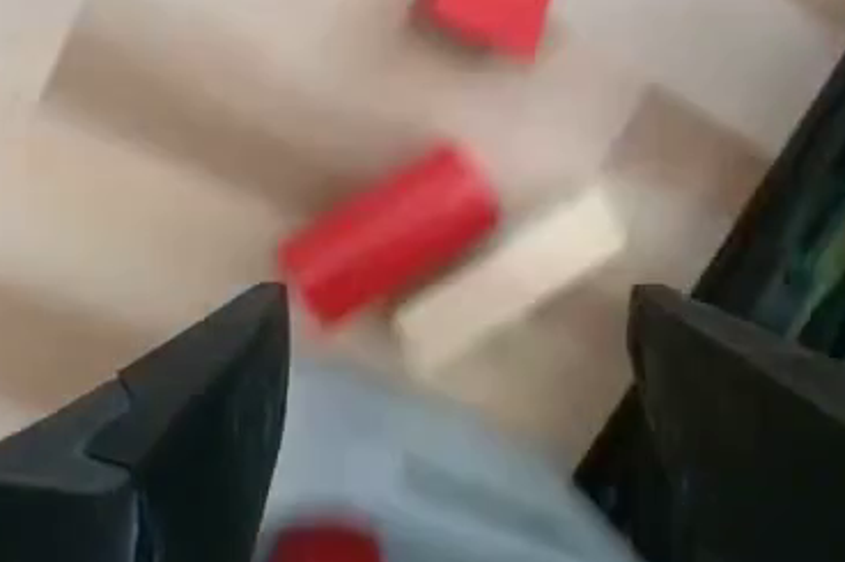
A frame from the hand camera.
sideways offset of the red block at pixel <389, 232> from fingertips = left by 1.5 centimeters
the tan block at pixel <508, 281> side relative to gripper (left/right) = right
